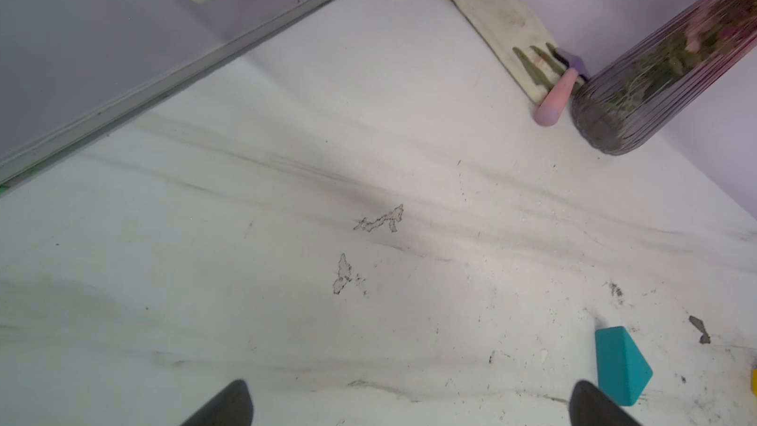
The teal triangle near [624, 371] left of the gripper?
Nope.
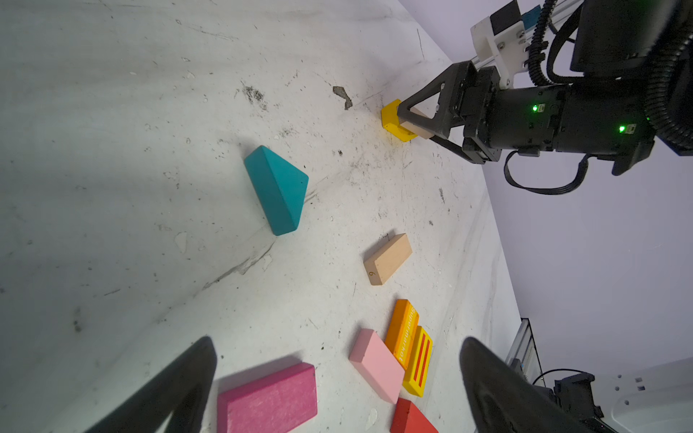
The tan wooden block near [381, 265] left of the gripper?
Nope.
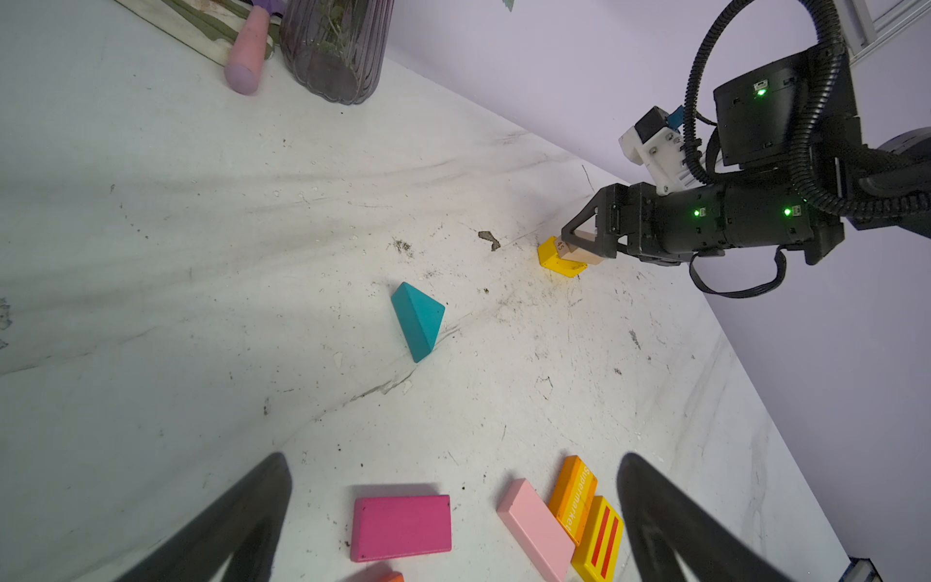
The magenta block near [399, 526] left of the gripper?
Yep.
